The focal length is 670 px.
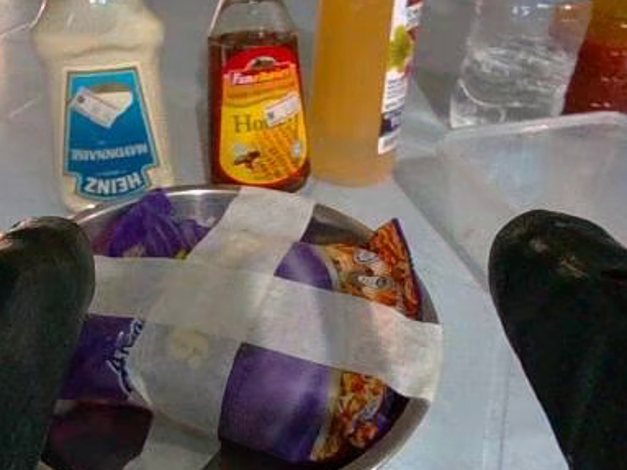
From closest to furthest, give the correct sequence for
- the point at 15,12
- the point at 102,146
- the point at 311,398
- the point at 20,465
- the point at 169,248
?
the point at 20,465
the point at 311,398
the point at 169,248
the point at 102,146
the point at 15,12

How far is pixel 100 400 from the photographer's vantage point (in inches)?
8.56

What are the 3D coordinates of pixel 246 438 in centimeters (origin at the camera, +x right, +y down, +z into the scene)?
(-2.1, 6.4, 21.0)

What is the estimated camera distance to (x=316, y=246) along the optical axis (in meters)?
0.269

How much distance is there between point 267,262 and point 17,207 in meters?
0.165

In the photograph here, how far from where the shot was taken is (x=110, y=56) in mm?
283

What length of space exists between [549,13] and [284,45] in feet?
0.513

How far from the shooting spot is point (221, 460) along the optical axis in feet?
0.721

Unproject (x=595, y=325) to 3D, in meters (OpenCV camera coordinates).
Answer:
(0.032, 0.010, 0.079)

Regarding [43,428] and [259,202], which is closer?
[43,428]

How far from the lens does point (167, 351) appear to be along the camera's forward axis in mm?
214

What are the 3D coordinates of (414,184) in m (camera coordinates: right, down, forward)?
(0.057, -0.029, 0.383)

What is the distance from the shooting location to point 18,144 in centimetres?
39.9

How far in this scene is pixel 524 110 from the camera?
1.339ft

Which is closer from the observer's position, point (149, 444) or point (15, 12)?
point (149, 444)

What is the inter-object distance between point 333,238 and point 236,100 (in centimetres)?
8.8

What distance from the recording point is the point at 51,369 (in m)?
0.083

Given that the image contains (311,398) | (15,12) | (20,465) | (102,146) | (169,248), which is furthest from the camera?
(15,12)

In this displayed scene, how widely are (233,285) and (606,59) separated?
298 mm

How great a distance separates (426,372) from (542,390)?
13.4cm

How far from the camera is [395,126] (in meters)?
0.361

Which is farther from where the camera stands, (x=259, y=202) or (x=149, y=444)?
(x=259, y=202)

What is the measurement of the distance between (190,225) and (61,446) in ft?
0.344
